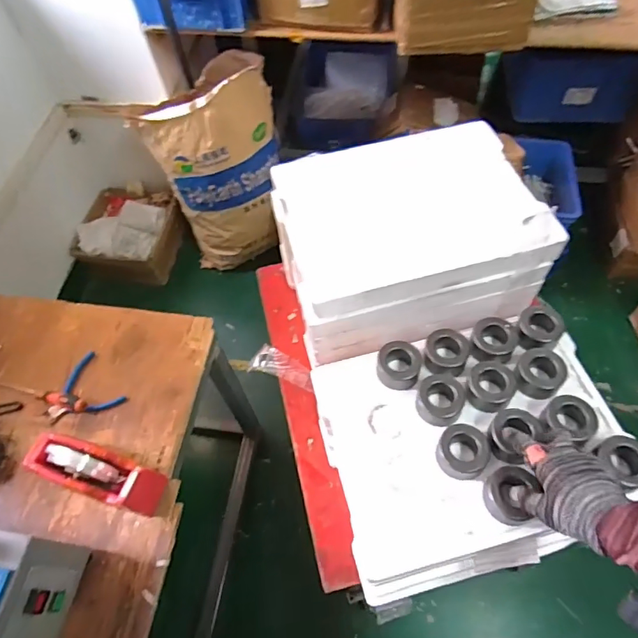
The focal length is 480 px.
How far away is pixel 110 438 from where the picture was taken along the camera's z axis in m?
0.849

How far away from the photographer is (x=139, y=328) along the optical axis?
3.158 feet

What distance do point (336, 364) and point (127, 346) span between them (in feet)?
1.537

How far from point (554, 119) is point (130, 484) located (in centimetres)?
174.9

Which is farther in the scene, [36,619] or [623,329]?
[623,329]

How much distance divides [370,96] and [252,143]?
0.906 m

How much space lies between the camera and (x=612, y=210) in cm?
161.7

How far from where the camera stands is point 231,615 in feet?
3.991

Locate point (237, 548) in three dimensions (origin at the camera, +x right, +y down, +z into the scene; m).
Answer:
(-0.222, 0.629, 1.302)

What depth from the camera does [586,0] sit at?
1.198 meters

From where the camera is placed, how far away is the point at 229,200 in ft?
5.031

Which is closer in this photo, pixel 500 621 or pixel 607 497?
pixel 607 497

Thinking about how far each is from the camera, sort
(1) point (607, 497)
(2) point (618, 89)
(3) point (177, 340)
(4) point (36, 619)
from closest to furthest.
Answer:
(1) point (607, 497) → (4) point (36, 619) → (3) point (177, 340) → (2) point (618, 89)

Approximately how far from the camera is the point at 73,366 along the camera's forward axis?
91.9cm

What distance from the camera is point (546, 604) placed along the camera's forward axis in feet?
4.090

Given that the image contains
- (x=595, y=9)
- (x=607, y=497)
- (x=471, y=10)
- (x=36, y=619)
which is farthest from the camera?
(x=595, y=9)

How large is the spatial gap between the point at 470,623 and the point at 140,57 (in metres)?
2.023

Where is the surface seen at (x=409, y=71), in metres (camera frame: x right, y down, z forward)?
(0.350, -0.955, 1.835)

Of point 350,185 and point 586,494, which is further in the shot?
point 350,185

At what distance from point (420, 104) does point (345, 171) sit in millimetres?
1010

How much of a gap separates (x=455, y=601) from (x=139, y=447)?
940 mm

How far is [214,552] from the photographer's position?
1.282m

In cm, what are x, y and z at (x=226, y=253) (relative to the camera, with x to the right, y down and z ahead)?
(-34.0, -24.0, 174.5)
